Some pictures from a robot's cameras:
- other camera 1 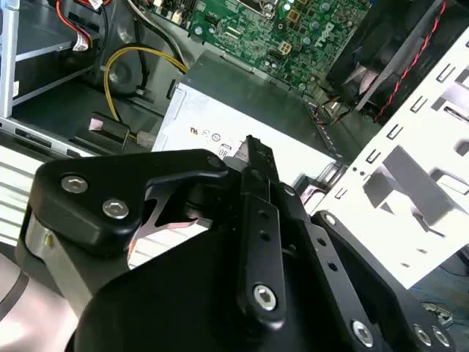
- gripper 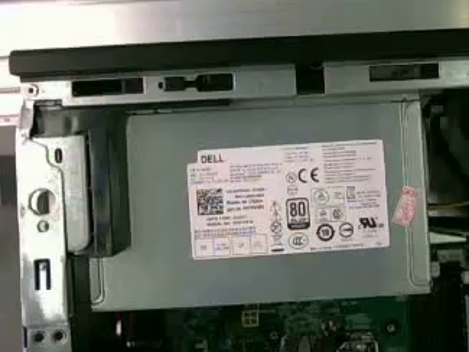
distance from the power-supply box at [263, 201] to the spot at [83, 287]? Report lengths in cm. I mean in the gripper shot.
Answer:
7.7
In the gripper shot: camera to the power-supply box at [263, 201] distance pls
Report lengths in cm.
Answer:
22.5
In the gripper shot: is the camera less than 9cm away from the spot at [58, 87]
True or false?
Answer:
False
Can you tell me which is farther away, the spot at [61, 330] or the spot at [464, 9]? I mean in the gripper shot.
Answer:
spot at [464, 9]
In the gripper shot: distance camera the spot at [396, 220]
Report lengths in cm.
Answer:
22.2
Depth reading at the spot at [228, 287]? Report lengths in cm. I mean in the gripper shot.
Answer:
22.7
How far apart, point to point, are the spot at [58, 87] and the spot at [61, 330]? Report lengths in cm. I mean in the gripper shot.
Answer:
9.0
